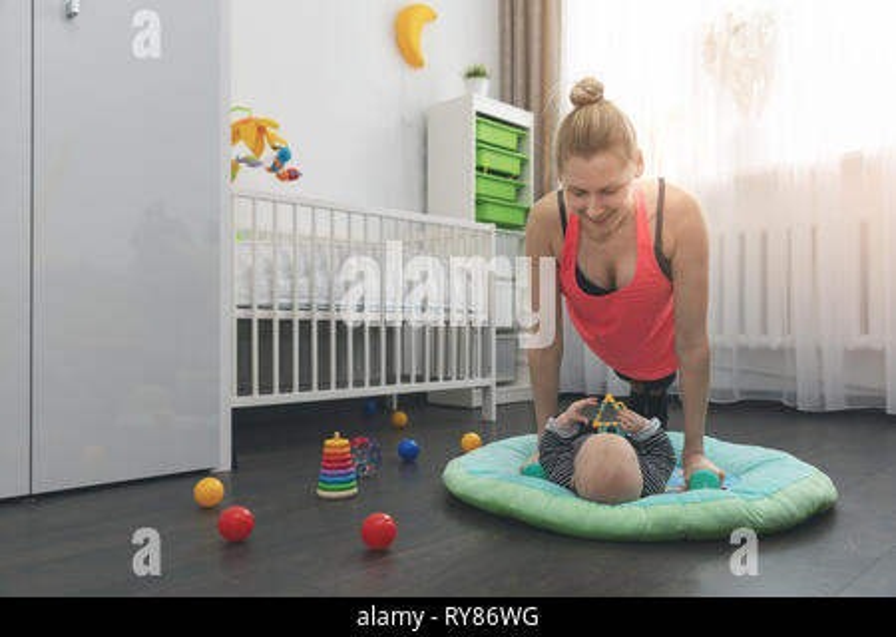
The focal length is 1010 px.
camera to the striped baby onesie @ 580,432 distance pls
~255.9 centimetres
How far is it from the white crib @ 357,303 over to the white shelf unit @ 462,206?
~136.8 centimetres
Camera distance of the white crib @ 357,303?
~354.5 centimetres
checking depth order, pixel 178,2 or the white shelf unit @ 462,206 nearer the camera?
pixel 178,2
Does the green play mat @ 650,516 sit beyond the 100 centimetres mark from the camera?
yep
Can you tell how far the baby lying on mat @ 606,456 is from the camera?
~231.1 centimetres
